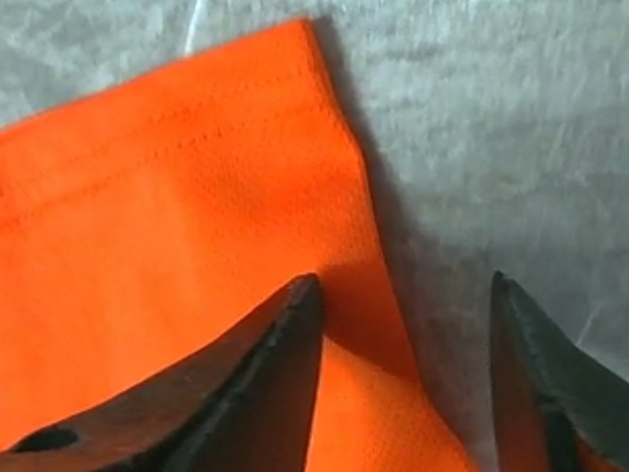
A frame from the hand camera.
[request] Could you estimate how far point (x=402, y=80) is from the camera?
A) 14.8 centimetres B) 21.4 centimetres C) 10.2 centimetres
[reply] A
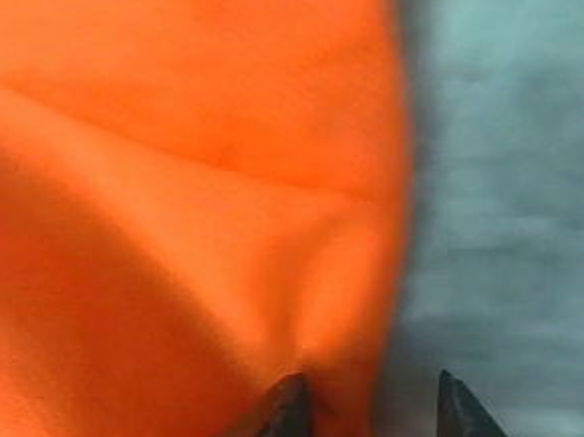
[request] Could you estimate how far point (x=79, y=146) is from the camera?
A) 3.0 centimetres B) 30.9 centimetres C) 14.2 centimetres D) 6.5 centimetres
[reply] C
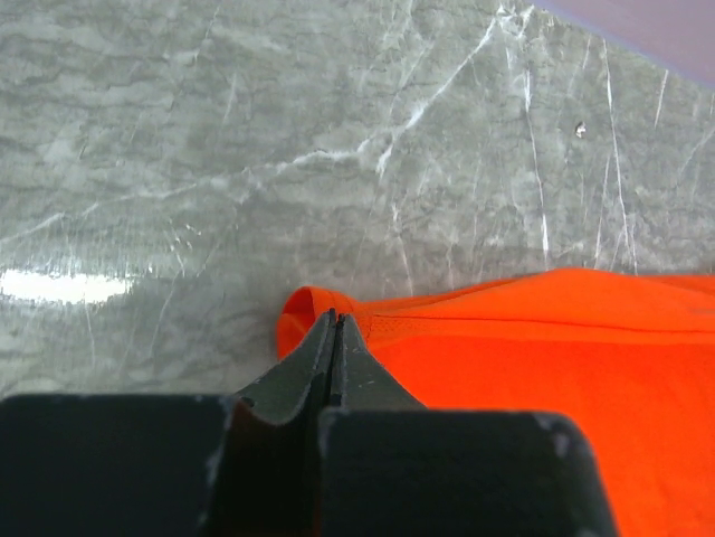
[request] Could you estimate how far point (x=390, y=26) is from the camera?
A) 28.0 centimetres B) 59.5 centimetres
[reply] A
